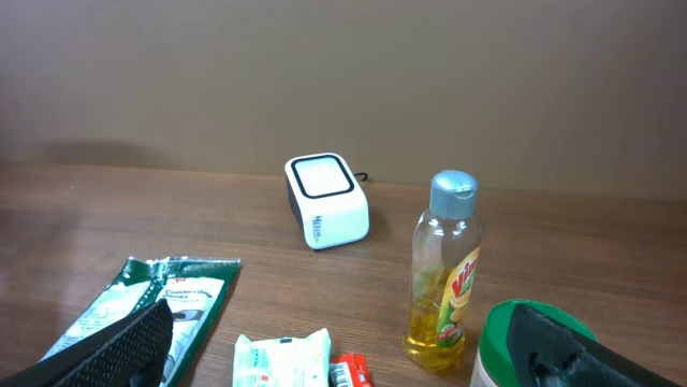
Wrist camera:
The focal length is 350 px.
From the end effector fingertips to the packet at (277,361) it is 20.7 centimetres.
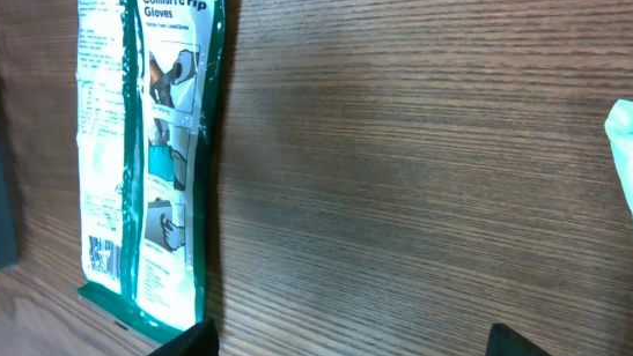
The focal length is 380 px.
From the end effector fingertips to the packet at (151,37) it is 22.5 centimetres.
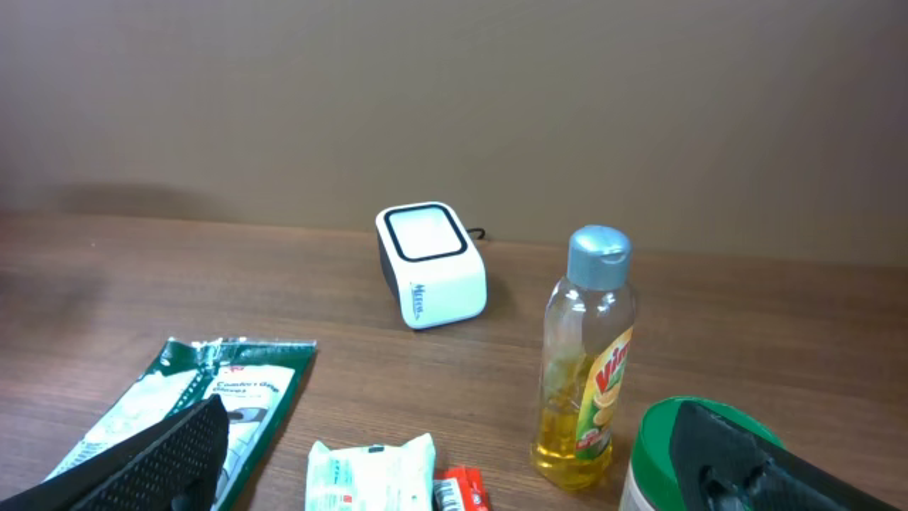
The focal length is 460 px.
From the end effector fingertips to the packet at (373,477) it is 20.5 centimetres.
